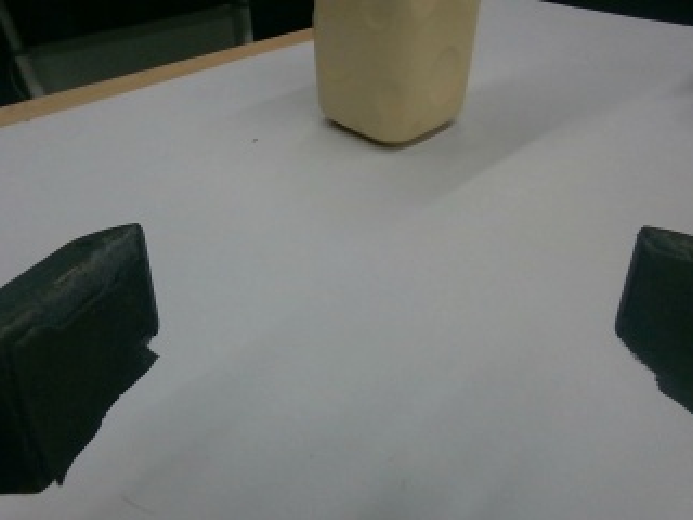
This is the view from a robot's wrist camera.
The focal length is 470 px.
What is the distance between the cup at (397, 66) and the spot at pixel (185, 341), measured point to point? Roughly 7.3 inches in a straight line.
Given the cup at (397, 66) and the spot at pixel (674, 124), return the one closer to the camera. the cup at (397, 66)
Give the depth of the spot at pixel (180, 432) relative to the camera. 6.2 inches.
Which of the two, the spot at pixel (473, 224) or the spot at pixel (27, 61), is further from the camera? the spot at pixel (27, 61)
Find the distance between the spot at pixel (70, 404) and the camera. I'd estimate 2.6 inches.
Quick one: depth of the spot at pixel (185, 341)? Somewhere near 7.3 inches.
